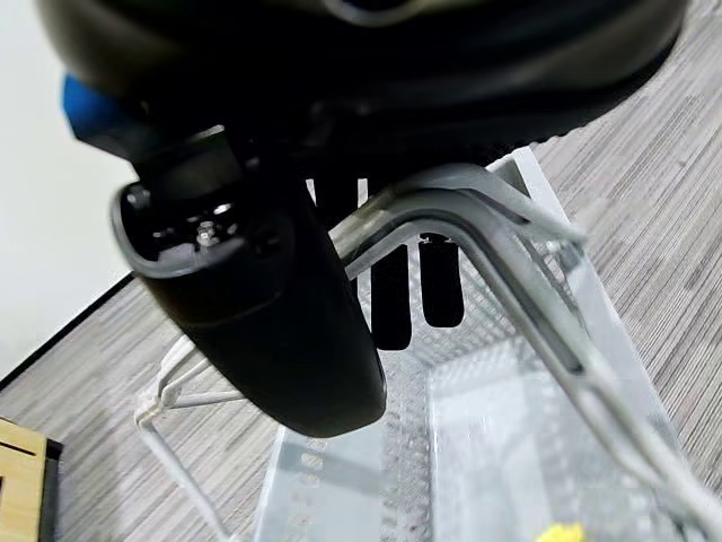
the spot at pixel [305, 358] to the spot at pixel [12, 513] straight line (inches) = 54.2
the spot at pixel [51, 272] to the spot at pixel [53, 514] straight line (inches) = 44.0
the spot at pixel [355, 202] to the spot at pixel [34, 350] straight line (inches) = 89.3
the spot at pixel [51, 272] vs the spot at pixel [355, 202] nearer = spot at pixel [355, 202]
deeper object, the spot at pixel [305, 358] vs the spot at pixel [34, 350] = spot at pixel [34, 350]
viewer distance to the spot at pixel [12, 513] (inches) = 34.8
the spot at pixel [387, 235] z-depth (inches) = 3.2
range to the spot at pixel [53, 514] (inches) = 39.4
